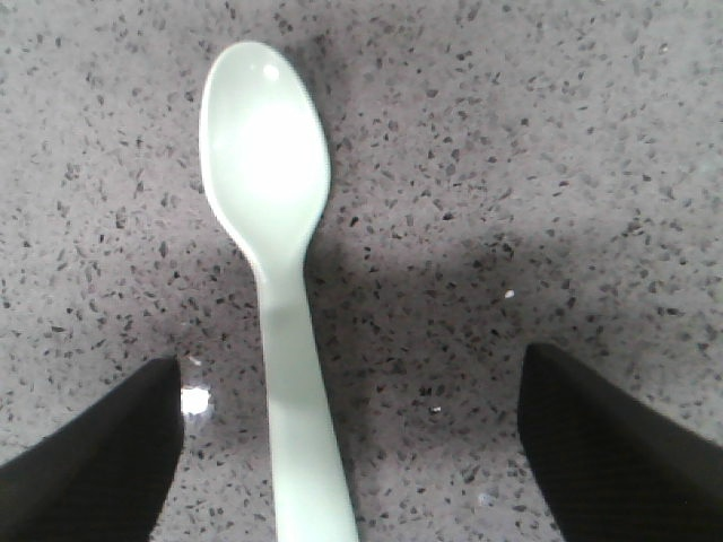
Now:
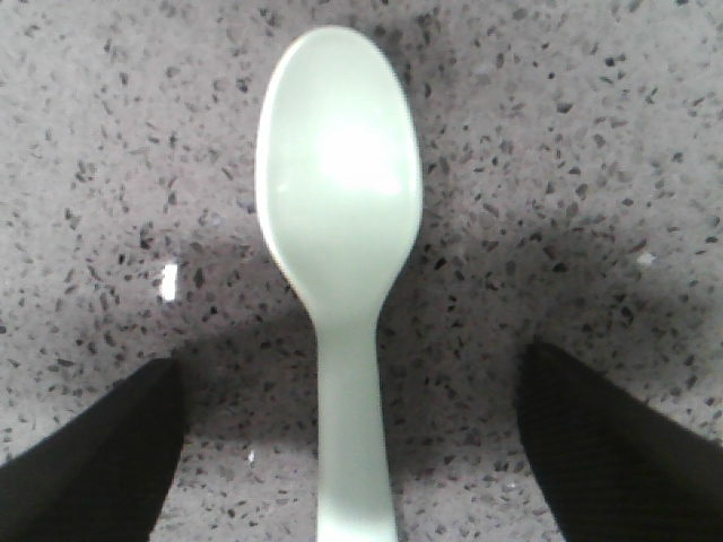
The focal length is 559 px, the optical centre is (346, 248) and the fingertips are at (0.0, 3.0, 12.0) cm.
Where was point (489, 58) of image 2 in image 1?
[371, 61]
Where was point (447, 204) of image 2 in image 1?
[354, 174]
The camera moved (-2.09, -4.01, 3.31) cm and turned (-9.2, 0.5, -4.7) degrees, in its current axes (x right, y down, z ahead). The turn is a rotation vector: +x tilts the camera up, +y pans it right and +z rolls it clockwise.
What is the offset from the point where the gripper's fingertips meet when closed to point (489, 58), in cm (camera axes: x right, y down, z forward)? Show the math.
Match in image 1: (371, 61)
Lens distortion: small
Without the rotation = (371, 61) rotated by (9.2, -0.5, 4.7) degrees = (388, -42)
Disparity in x = 388 − 489 = -101 px
Pixels from centre = 388 − 346 = 42 px
Depth = (focal length × move right − pixels from centre × move ahead) ÷ disparity = (559 × (-2.09) − 42 × 3.31) ÷ (-101) = (-1168.31 − 139.02) ÷ (-101) = -1307.33 ÷ (-101) = 12.9 cm
Right of the camera = (x − centre x) × depth ÷ focal length = (489 − 346) × 12.9 ÷ 559 = 3.3 cm
Down from the camera = (y − centre y) × depth ÷ focal length = (58 − 248) × 12.9 ÷ 559 = -4.4 cm
From the fingertips = (right, down, depth) − fingertips = (3.3, -4.4, 12.9) − (0.0, 3.0, 12.0) = (3.3, -7.4, 0.9) cm
Would closing now pinch that exact spot? no
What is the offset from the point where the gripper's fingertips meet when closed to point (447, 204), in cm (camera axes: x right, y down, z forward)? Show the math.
Match in image 1: (354, 174)
Lens distortion: small
Without the rotation = (354, 174) rotated by (9.2, -0.5, 4.7) degrees = (359, 81)
Disparity in y = 81 − 204 = -123 px
Pixels from centre = 81 − 248 = -167 px
Depth = (focal length × move down − pixels from centre × move ahead) ÷ disparity = (559 × (-4.01) − (-167) × 3.31) ÷ (-123) = (-2241.59 − (-552.77)) ÷ (-123) = -1688.82 ÷ (-123) = 13.7 cm
Right of the camera = (x − centre x) × depth ÷ focal length = (447 − 346) × 13.7 ÷ 559 = 2.5 cm
Down from the camera = (y − centre y) × depth ÷ focal length = (204 − 248) × 13.7 ÷ 559 = -1.1 cm
From the fingertips = (right, down, depth) − fingertips = (2.5, -1.1, 13.7) − (0.0, 3.0, 12.0) = (2.5, -4.1, 1.7) cm
Would closing now pinch that exact spot? no
